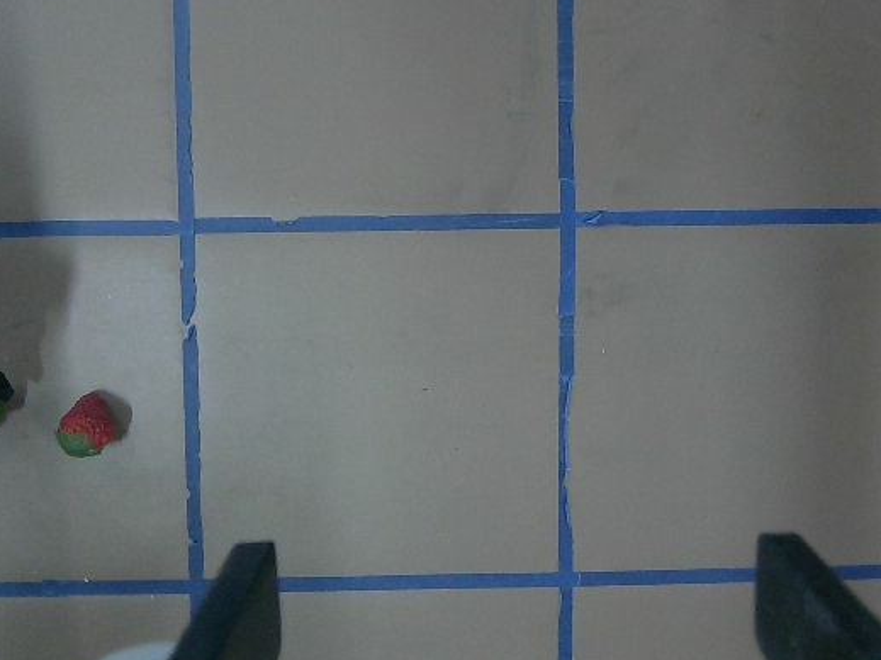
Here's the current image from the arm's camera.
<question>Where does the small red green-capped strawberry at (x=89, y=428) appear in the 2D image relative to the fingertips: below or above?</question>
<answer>Above</answer>
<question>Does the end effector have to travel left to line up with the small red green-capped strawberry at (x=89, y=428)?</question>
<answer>Yes</answer>
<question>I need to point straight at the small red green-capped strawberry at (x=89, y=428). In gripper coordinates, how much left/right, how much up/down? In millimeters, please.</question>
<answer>left: 240 / down: 72</answer>
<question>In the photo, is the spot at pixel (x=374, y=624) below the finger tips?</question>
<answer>Yes</answer>
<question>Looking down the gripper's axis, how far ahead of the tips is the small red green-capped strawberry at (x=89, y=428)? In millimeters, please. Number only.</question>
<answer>318</answer>
